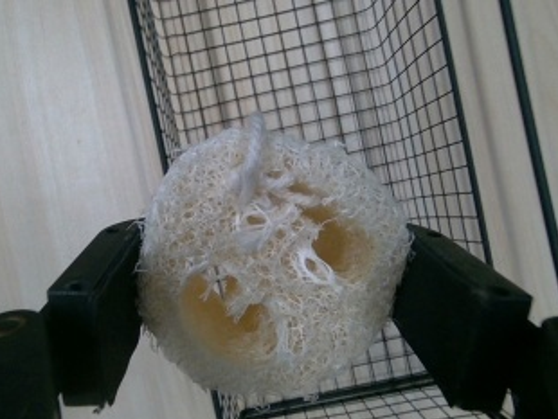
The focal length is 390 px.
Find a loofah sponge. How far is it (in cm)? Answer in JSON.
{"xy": [274, 249], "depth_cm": 6.9}
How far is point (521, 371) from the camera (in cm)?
6.4
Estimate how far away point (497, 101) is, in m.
0.261
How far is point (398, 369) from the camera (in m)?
0.269
